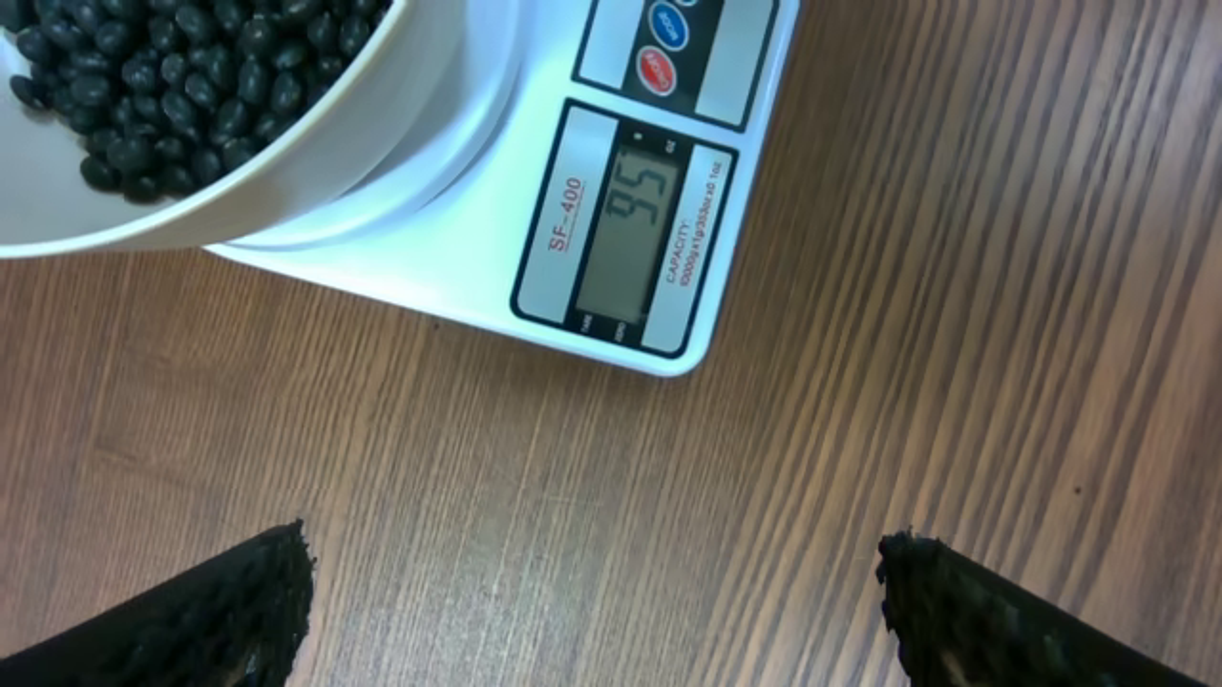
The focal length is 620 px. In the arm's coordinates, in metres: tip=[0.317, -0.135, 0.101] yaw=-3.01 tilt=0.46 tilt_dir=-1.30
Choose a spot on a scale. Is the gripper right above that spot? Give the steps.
Scale: at (541, 222)
Going straight down, the gripper lands at: (631, 446)
Gap right in the image ≈ -0.027 m
Gap up in the image ≈ 0.070 m
Image right, in the arm's axes = (cos(yaw), sin(yaw)) = (cos(-3.01), sin(-3.01)) = (-0.991, -0.131)
Image up, in the arm's axes = (-sin(yaw), cos(yaw)) = (0.131, -0.991)
Move = gap right · image right + gap up · image up = -0.027 · (-0.991, -0.131) + 0.070 · (0.131, -0.991) = (0.036, -0.066) m
Target = tip + move = (0.317, -0.135) + (0.036, -0.066) = (0.353, -0.201) m
Distance to move = √(0.036² + (-0.066)²) = 0.075 m
Lined up (within 0.02 m)? 0.075 ≥ 0.02, so no
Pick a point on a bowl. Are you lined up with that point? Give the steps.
Bowl: at (62, 218)
Going straight down, the gripper lands at: (631, 446)
Gap right in the image ≈ -0.136 m
Gap up in the image ≈ 0.062 m
Image right, in the arm's axes = (cos(yaw), sin(yaw)) = (cos(-3.01), sin(-3.01)) = (-0.991, -0.131)
Image up, in the arm's axes = (-sin(yaw), cos(yaw)) = (0.131, -0.991)
Move = gap right · image right + gap up · image up = -0.136 · (-0.991, -0.131) + 0.062 · (0.131, -0.991) = (0.143, -0.044) m
Target = tip + move = (0.317, -0.135) + (0.143, -0.044) = (0.460, -0.179) m
Distance to move = √(0.143² + (-0.044)²) = 0.150 m
Lined up (within 0.02 m)? 0.150 ≥ 0.02, so no
